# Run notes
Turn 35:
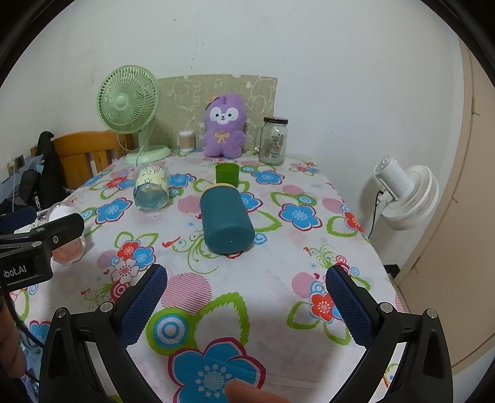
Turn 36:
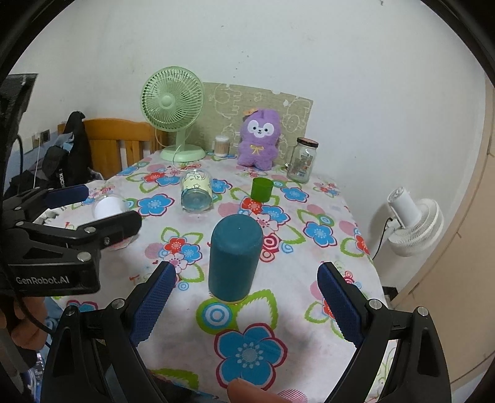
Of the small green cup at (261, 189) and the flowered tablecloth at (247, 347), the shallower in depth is the flowered tablecloth.
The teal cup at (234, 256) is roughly 0.052 metres across.
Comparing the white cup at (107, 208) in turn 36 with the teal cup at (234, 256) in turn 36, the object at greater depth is the white cup.
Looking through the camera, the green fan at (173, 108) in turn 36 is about 0.488 metres away.
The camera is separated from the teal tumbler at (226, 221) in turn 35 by 0.230 metres.
